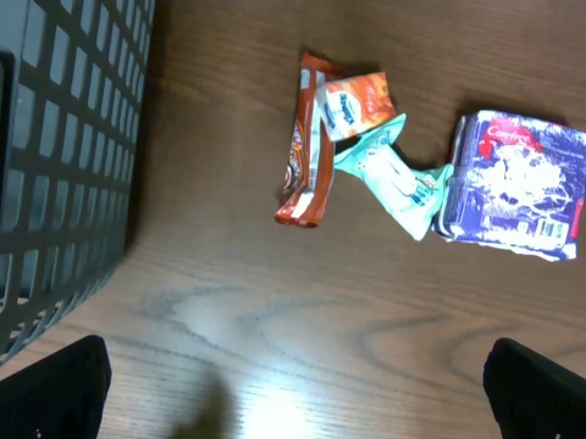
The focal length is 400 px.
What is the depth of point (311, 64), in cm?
38.8
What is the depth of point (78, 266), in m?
0.264
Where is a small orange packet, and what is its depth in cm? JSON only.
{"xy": [353, 99], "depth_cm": 36.5}
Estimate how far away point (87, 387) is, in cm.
8.9
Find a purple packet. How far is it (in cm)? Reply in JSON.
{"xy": [520, 156], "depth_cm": 36.3}
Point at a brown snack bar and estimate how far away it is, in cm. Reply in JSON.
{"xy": [309, 168], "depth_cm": 38.0}
